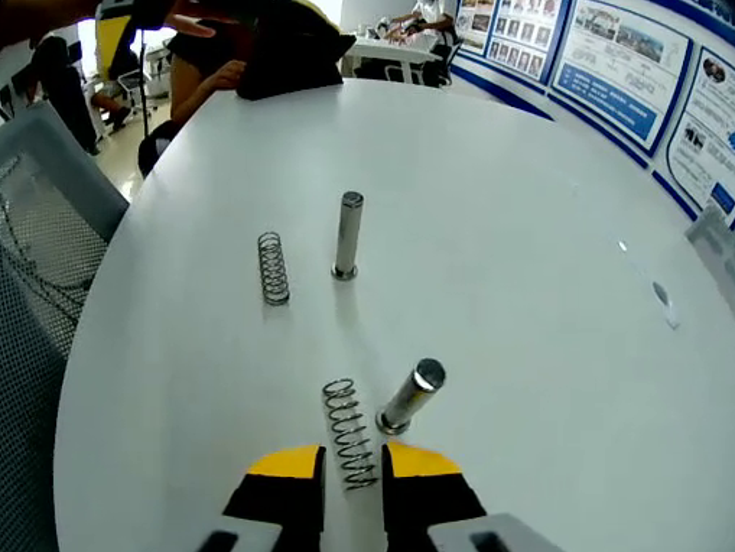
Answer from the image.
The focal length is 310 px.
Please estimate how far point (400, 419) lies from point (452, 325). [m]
About 0.077 metres.

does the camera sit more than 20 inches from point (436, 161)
No

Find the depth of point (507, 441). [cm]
About 13.2 centimetres from the camera.

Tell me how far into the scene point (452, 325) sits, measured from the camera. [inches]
About 7.0 inches from the camera.

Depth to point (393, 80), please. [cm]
Maybe 199.0 centimetres.

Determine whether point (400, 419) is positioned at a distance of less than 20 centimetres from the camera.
Yes

